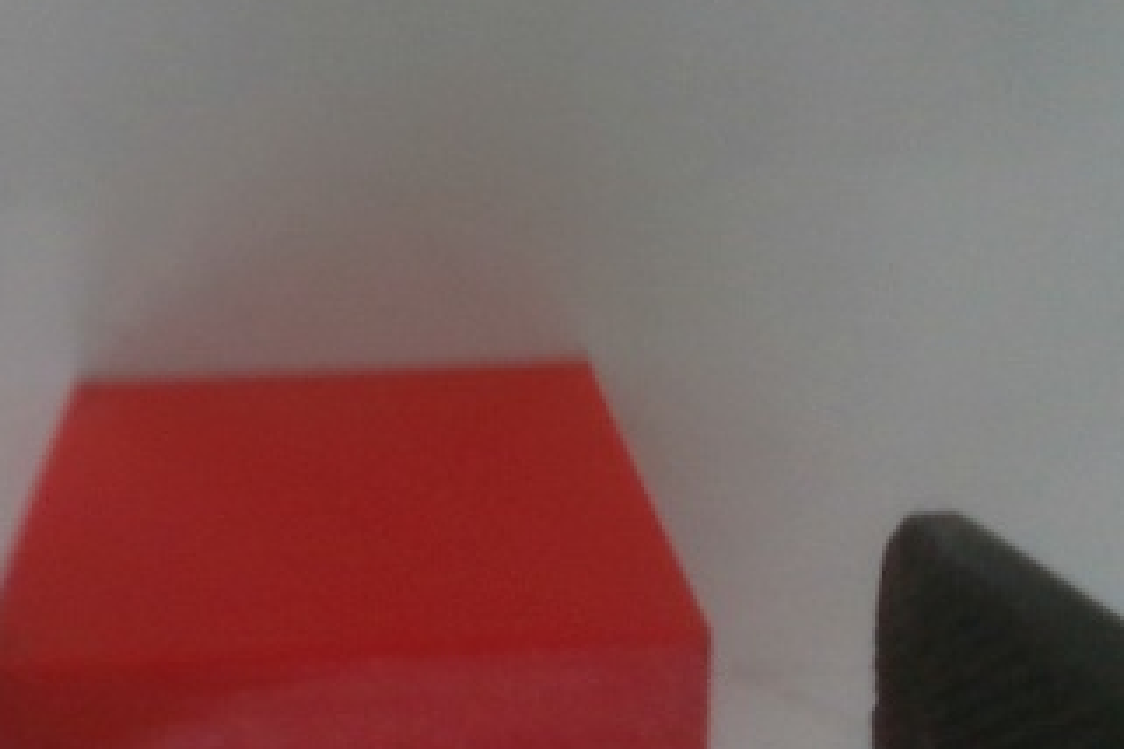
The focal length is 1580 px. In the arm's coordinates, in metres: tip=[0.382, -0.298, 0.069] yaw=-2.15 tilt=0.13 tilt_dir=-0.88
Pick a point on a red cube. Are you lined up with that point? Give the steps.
Red cube: at (337, 607)
Spot straight below the gripper: (431, 637)
Offset right in the picture ≈ -0.007 m
Offset up in the picture ≈ 0.005 m
Picture right, in the arm's axes = (cos(yaw), sin(yaw)) = (cos(-2.15), sin(-2.15)) = (-0.547, -0.837)
Picture up, in the arm's axes = (-sin(yaw), cos(yaw)) = (0.837, -0.547)
Move = offset right · picture right + offset up · picture up = -0.007 · (-0.547, -0.837) + 0.005 · (0.837, -0.547) = (0.008, 0.003) m
Goal = tip + move = (0.382, -0.298) + (0.008, 0.003) = (0.390, -0.295) m
Distance to move = √(0.008² + 0.003²) = 0.009 m
Lined up (within 0.02 m)? 0.009 < 0.02, so yes
